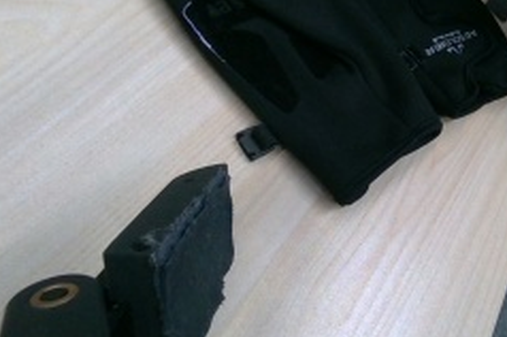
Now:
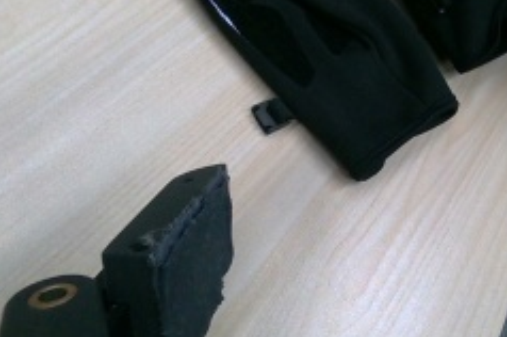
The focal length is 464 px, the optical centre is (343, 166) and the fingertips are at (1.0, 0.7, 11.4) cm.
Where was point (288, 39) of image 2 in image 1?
[272, 64]
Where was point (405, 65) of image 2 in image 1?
[388, 87]
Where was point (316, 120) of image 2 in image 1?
[301, 145]
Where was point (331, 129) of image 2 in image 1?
[316, 153]
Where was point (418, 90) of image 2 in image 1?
[402, 112]
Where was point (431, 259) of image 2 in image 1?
[416, 281]
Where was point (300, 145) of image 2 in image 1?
[284, 170]
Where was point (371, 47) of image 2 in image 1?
[355, 71]
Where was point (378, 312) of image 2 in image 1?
out of view
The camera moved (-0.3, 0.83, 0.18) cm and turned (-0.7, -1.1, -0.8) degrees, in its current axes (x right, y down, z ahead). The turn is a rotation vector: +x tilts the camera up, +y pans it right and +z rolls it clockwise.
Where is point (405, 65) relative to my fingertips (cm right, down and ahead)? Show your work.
Same point in image 1: (388, 87)
Lens distortion: small
Without the rotation = (388, 87) rotated by (0.7, 1.1, 0.8) degrees = (398, 82)
Shift in y = 82 - 65 = 17 px
Pixels from centre = 82 - 166 = -84 px
Depth = (focal length * move down - pixels from centre * move ahead) / shift = (464 * 0.83 - (-84) * 0.18) / 17 = (385.12 - (-15.12)) / 17 = 400.24 / 17 = 23.5 cm
Right of the camera = (x - centre x) * depth / focal length = (405 - 343) * 23.5 / 464 = 3.1 cm
Down from the camera = (y - centre y) * depth / focal length = (65 - 166) * 23.5 / 464 = -5.1 cm
Offset = (right, down, depth) - fingertips = (3.1, -5.1, 23.5) - (1.0, 0.7, 11.4) = (2.1, -5.8, 12.1) cm
Between the fingers? no
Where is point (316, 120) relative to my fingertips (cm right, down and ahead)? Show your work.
Same point in image 1: (301, 145)
Lens distortion: small
Without the rotation = (301, 145) rotated by (0.7, 1.1, 0.8) degrees = (310, 139)
Shift in y = 139 - 120 = 19 px
Pixels from centre = 139 - 166 = -27 px
Depth = (focal length * move down - pixels from centre * move ahead) / shift = (464 * 0.83 - (-27) * 0.18) / 19 = (385.12 - (-4.86)) / 19 = 389.98 / 19 = 20.5 cm
Right of the camera = (x - centre x) * depth / focal length = (316 - 343) * 20.5 / 464 = -1.2 cm
Down from the camera = (y - centre y) * depth / focal length = (120 - 166) * 20.5 / 464 = -2.0 cm
Offset = (right, down, depth) - fingertips = (-1.2, -2.0, 20.5) - (1.0, 0.7, 11.4) = (-2.2, -2.7, 9.1) cm
Between the fingers? no
